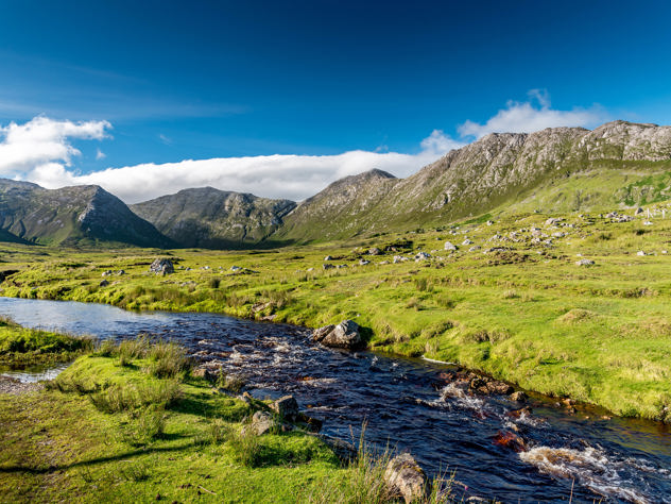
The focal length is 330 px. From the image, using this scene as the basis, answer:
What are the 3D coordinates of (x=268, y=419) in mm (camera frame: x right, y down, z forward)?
(-2353, 5840, 11495)

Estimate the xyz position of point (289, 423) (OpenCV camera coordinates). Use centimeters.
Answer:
(-187, 693, 1332)

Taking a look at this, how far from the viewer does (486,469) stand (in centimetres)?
1241

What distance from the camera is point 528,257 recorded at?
6006 cm

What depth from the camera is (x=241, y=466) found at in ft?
29.1

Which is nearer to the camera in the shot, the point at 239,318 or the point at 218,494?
the point at 218,494

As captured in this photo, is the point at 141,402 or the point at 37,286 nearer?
the point at 141,402

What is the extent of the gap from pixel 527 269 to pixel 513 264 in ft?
25.4

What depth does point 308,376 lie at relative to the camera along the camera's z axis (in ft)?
73.0

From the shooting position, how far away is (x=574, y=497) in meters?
10.9

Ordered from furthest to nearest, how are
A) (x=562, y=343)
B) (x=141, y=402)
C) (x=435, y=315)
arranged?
(x=435, y=315) > (x=562, y=343) > (x=141, y=402)

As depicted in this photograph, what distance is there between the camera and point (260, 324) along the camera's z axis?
39419mm

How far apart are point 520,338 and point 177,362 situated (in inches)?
889

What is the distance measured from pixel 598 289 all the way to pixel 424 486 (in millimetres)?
35088

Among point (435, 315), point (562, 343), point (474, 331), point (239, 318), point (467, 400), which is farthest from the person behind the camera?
point (239, 318)

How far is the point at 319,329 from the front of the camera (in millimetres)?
32598

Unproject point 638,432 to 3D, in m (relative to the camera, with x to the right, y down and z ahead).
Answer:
(13.81, 8.24, 15.19)

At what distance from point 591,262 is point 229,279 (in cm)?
6174

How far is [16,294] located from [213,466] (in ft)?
274

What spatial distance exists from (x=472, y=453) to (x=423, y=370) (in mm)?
10121

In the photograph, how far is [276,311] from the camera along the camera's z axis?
43242 millimetres

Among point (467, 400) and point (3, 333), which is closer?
point (467, 400)

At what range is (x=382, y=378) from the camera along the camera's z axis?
22411 mm
